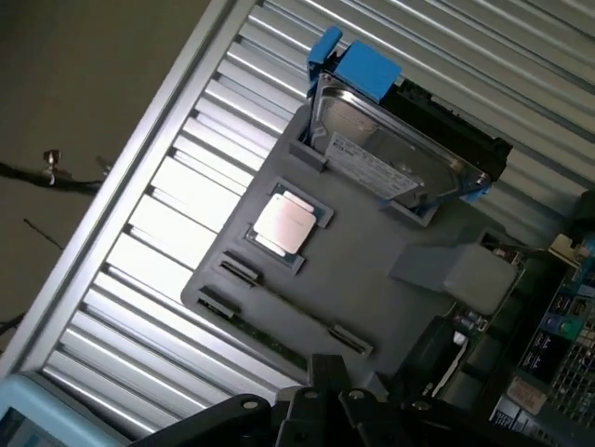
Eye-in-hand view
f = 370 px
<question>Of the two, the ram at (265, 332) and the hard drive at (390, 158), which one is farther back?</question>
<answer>the ram</answer>
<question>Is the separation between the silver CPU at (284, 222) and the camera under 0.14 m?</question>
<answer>no</answer>
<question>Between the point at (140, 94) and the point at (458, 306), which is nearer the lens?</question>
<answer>the point at (458, 306)</answer>
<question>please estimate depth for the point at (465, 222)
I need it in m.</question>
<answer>~0.322 m</answer>
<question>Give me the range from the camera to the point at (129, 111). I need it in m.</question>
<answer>~1.243 m</answer>
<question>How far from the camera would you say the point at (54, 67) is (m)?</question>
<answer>~1.273 m</answer>
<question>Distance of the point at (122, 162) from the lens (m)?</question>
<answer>~0.328 m</answer>
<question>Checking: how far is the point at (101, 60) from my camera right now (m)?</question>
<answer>~1.269 m</answer>
